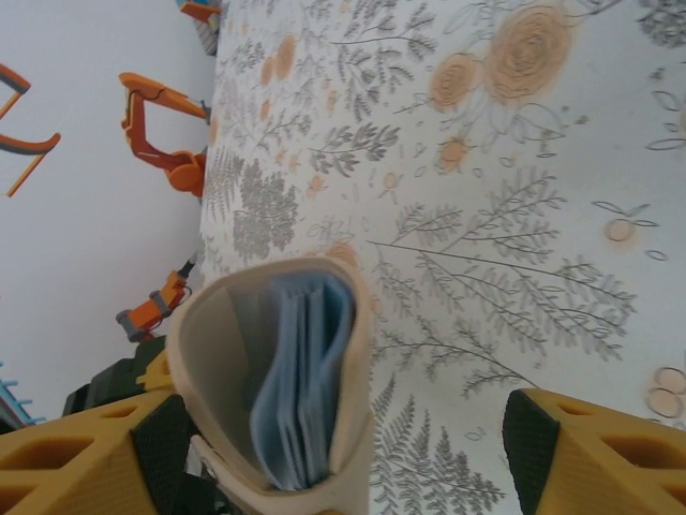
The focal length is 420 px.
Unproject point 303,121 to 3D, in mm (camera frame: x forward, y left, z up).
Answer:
(353, 34, 113)

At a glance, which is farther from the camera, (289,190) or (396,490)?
(289,190)

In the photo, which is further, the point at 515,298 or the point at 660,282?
the point at 515,298

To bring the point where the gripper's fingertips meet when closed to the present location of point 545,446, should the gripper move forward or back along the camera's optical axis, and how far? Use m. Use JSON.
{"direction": "back", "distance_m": 0.017}

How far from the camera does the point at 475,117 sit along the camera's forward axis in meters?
0.205

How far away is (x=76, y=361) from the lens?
2.023ft

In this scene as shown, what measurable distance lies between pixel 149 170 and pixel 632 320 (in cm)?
64.0

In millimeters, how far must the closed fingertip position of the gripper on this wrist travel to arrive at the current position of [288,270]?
64

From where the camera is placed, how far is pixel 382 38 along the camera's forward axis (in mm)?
269

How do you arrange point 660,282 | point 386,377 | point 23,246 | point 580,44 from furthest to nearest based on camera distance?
1. point 23,246
2. point 386,377
3. point 580,44
4. point 660,282

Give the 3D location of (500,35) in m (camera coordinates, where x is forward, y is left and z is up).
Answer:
(0.195, -0.073, 0.103)

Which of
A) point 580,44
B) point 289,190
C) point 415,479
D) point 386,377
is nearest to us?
point 580,44

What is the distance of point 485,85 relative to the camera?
0.659ft

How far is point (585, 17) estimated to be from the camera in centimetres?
16.3

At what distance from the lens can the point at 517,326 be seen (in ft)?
0.595

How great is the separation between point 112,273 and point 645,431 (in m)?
0.680

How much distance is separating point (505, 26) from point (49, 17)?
0.600m

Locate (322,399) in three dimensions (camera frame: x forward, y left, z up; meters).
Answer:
(0.110, 0.006, -0.037)

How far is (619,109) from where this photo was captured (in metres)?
0.152

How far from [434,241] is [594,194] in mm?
83

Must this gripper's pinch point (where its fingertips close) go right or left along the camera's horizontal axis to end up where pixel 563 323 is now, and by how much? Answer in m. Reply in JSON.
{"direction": "right", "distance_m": 0.086}

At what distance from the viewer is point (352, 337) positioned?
0.114 m

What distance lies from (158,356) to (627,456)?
0.160 m

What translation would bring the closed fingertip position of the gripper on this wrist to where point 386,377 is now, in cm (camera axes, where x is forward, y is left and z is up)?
(15.8, -2.5, -3.7)

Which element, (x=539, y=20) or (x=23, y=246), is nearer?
(x=539, y=20)

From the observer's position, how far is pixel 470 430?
199 mm

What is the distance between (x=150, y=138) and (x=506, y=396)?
613 mm
